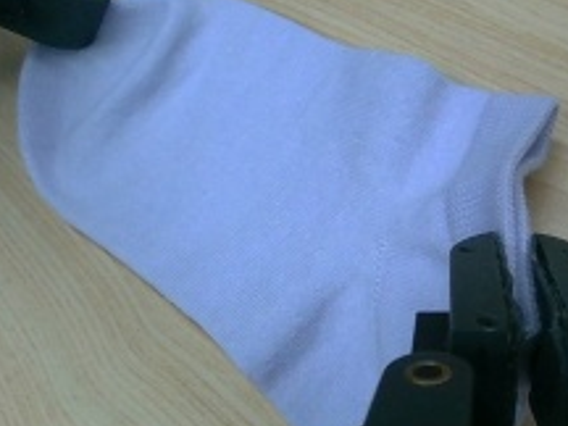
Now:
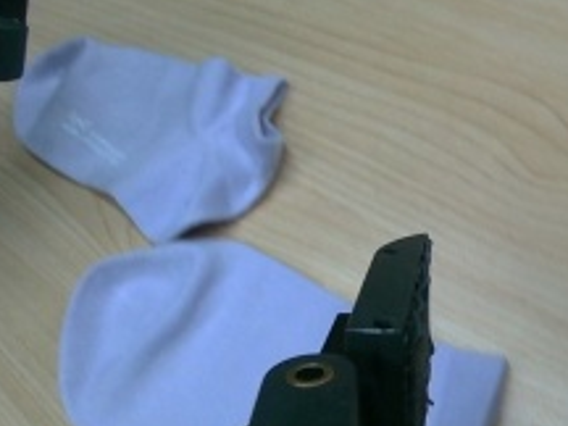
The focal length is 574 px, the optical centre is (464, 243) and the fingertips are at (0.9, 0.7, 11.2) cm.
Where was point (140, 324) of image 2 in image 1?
[107, 82]
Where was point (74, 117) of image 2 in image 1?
out of view
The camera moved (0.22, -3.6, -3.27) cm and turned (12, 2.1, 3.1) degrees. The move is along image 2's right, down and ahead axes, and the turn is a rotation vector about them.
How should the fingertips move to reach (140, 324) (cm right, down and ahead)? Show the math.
Same point in image 1: (107, 82)
Lens distortion: small
Corrected for the turn = (107, 82) rotated by (-12, -2.1, -3.1) degrees = (84, 224)
Shift in y = 224 − 324 = -100 px
Pixels from centre = 224 − 243 = -19 px
Depth = (focal length × move down − pixels from centre × move ahead) ÷ shift = (574 × (-3.6) − (-19) × (-3.27)) ÷ (-100) = (-2066.4 − 62.13) ÷ (-100) = -2128.53 ÷ (-100) = 21.3 cm
Right of the camera = (x − centre x) × depth ÷ focal length = (140 − 464) × 21.3 ÷ 574 = -12.0 cm
Down from the camera = (y − centre y) × depth ÷ focal length = (324 − 243) × 21.3 ÷ 574 = 3.0 cm
Offset = (right, down, depth) − fingertips = (-12.0, 3.0, 21.3) − (0.9, 0.7, 11.2) = (-12.9, 2.3, 10.1) cm
Between the fingers? no
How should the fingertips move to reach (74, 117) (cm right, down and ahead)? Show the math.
Same point in image 1: out of view, so can't triangulate
Estimated depth ≈ 27.7 cm
Right of the camera ≈ -19.0 cm
Down from the camera ≈ -6.2 cm
Offset = (right, down, depth) − fingertips = (-19.0, -6.2, 27.7) − (0.9, 0.7, 11.2) = (-19.9, -6.9, 16.5) cm
Between the fingers? no
